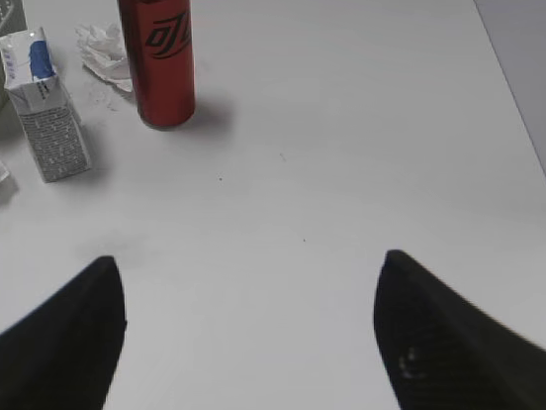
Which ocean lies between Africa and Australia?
The Indian Ocean lies between Africa and Australia.
What's the depth of the point seen at (155, 49) in this frame, in m? Number only.
0.401
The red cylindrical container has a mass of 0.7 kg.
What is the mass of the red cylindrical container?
The red cylindrical container has a mass of 0.7 kg.
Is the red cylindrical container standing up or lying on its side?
Standing upright
is the point at (507, 339) behind the point at (353, 189) depth-wise
No.
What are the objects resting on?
A plain white tabletop
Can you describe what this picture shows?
Two dark gripper fingers reach over a pale tabletop that has a red cylindrical container, a small carton and a crumpled piece of white paper near the top left.
